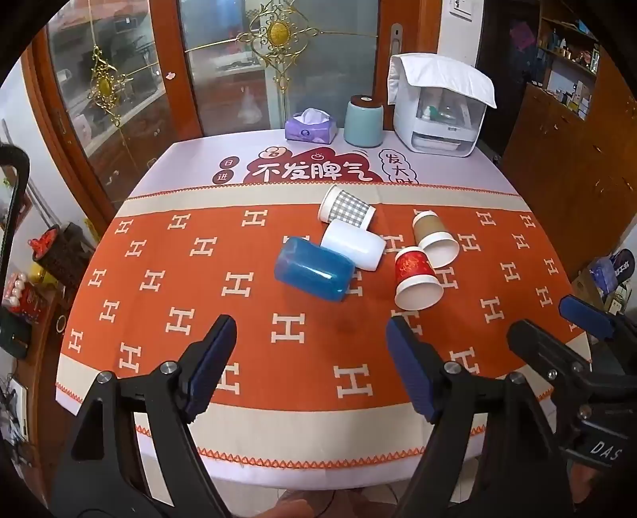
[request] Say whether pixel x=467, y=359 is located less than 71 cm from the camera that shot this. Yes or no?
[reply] yes
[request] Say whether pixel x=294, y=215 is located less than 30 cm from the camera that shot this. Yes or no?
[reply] no
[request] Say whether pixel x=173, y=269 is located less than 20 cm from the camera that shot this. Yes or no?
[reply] no
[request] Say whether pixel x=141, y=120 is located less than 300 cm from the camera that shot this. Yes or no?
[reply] yes
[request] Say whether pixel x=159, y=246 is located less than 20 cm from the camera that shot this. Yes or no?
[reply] no
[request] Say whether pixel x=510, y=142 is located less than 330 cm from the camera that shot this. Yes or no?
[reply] yes
